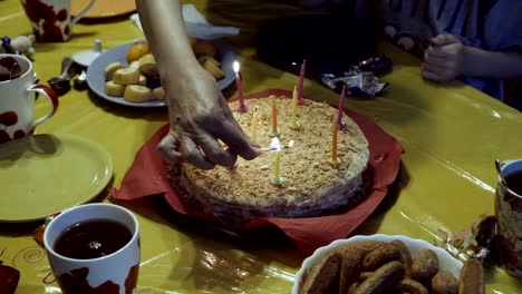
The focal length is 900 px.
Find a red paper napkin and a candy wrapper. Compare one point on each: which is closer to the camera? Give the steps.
Red paper napkin: pixel (295, 228), depth ≈ 108.2 cm
Candy wrapper: pixel (360, 78), depth ≈ 140.3 cm
Comparison: 108.2 < 140.3
Answer: red paper napkin
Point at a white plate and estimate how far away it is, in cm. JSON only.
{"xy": [121, 57], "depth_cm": 144.7}
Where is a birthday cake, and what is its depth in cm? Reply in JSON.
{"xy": [295, 172], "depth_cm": 114.8}
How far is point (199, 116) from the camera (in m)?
1.080
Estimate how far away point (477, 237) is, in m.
1.088
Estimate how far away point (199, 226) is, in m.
1.111
